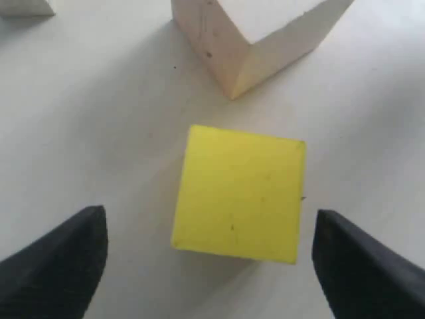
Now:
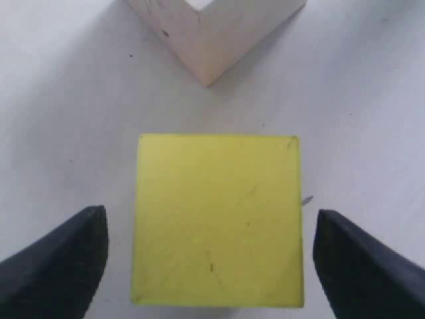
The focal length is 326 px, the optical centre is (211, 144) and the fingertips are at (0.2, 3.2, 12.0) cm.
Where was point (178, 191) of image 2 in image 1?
[215, 169]
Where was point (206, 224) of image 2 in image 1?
[231, 196]
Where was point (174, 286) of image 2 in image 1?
[204, 237]
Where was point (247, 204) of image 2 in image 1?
[263, 185]
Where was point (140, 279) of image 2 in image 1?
[179, 229]
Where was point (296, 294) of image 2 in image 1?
[291, 254]
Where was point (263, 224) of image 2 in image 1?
[273, 201]
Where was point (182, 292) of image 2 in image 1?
[209, 243]
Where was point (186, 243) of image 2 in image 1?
[216, 208]
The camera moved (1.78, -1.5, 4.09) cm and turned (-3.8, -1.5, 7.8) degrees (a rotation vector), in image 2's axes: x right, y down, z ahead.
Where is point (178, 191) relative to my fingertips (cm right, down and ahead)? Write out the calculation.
Same point in image 1: (215, 169)
Lens distortion: small
Corrected for the turn = (215, 169) rotated by (3.8, 1.5, -7.8) degrees = (225, 146)
Shift in x = 225 - 178 = 47 px
Pixels from centre = 225 - 211 = 14 px
Depth = (focal length * move right - pixels from centre * move ahead) / shift = (326 * 1.78 - 14 * 4.09) / 47 = (580.28 - 57.26) / 47 = 523.02 / 47 = 11.1 cm
Right of the camera = (x - centre x) * depth / focal length = (178 - 211) * 11.1 / 326 = -1.1 cm
Down from the camera = (y - centre y) * depth / focal length = (191 - 144) * 11.1 / 326 = 1.6 cm
Offset = (right, down, depth) - fingertips = (-1.1, 1.6, 11.1) - (0.2, 3.2, 12.0) = (-1.3, -1.6, -0.9) cm
Is that point where the fingertips would close? no
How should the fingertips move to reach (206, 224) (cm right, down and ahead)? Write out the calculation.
Same point in image 1: (231, 196)
Lens distortion: small
Corrected for the turn = (231, 196) rotated by (3.8, 1.5, -7.8) degrees = (245, 170)
Shift in y = 170 - 224 = -54 px
Pixels from centre = 170 - 144 = 26 px
Depth = (focal length * move down - pixels from centre * move ahead) / shift = (326 * (-1.5) - 26 * 4.09) / (-54) = (-489 - 106.34) / (-54) = -595.34 / (-54) = 11.0 cm
Right of the camera = (x - centre x) * depth / focal length = (206 - 211) * 11.0 / 326 = -0.2 cm
Down from the camera = (y - centre y) * depth / focal length = (224 - 144) * 11.0 / 326 = 2.7 cm
Offset = (right, down, depth) - fingertips = (-0.2, 2.7, 11.0) - (0.2, 3.2, 12.0) = (-0.4, -0.5, -1.0) cm
Is that point where the fingertips would close? yes
